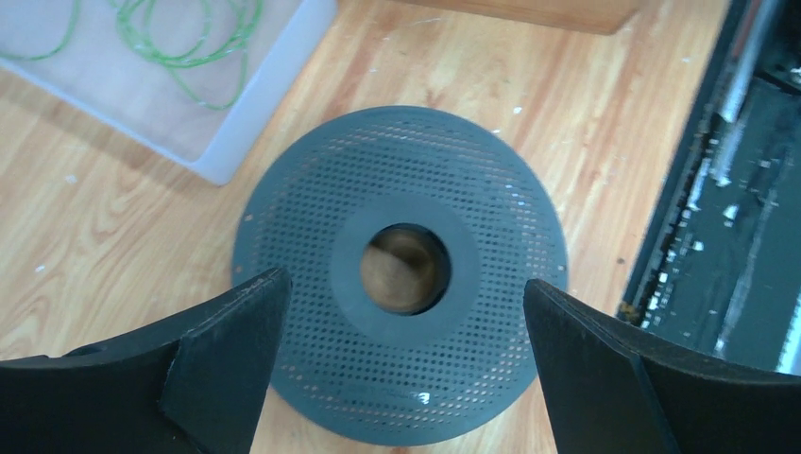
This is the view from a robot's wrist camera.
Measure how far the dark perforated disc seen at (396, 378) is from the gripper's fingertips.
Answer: 10.4 centimeters.
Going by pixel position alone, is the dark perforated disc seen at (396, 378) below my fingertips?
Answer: Yes.
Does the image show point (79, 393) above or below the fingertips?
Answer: Below.
